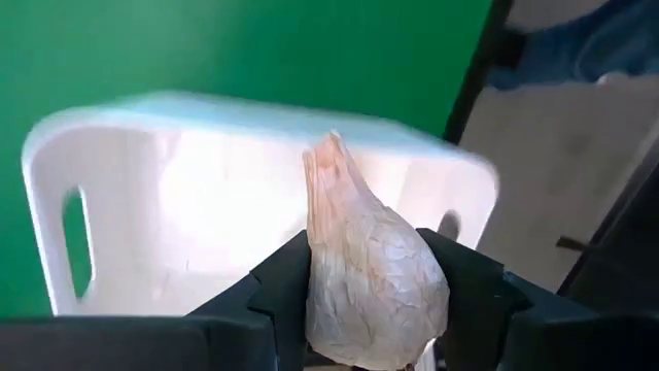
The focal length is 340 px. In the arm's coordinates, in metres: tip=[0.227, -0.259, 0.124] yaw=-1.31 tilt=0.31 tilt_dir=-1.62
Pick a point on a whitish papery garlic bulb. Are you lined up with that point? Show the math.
Whitish papery garlic bulb: at (371, 278)
Where the gripper would land: (363, 247)
Gap right in the image ≈ -0.009 m, after correcting for the viewing angle (in raw pixels, the point is right of the landing spot)
Gap up in the image ≈ 0.012 m, after correcting for the viewing angle (in raw pixels, the point is below the landing spot)
Image right, in the arm's axes = (cos(yaw), sin(yaw)) = (cos(-1.31), sin(-1.31)) = (0.258, -0.966)
Image up, in the arm's axes = (-sin(yaw), cos(yaw)) = (0.966, 0.258)
Move = gap right × image right + gap up × image up = -0.009 × (0.258, -0.966) + 0.012 × (0.966, 0.258) = (0.009, 0.012) m
New position = tip + move = (0.227, -0.259) + (0.009, 0.012) = (0.236, -0.247) m
Distance to move = √(0.009² + 0.012²) = 0.015 m
Lined up (within 0.02 m)? 0.015 < 0.02, so yes
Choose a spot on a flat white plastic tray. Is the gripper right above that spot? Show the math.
Flat white plastic tray: at (207, 155)
Where the gripper would land: (363, 247)
Gap right in the image ≈ -0.053 m
Gap up in the image ≈ -0.005 m, after correcting for the viewing angle (in raw pixels, the point is above the landing spot)
Image right, in the arm's axes = (cos(yaw), sin(yaw)) = (cos(-1.31), sin(-1.31)) = (0.258, -0.966)
Image up, in the arm's axes = (-sin(yaw), cos(yaw)) = (0.966, 0.258)
Move = gap right × image right + gap up × image up = -0.053 × (0.258, -0.966) + (-0.005) × (0.966, 0.258) = (-0.019, 0.050) m
New position = tip + move = (0.227, -0.259) + (-0.019, 0.050) = (0.208, -0.209) m
Distance to move = √((-0.019)² + 0.050²) = 0.053 m
Lined up (within 0.02 m)? 0.053 ≥ 0.02, so no
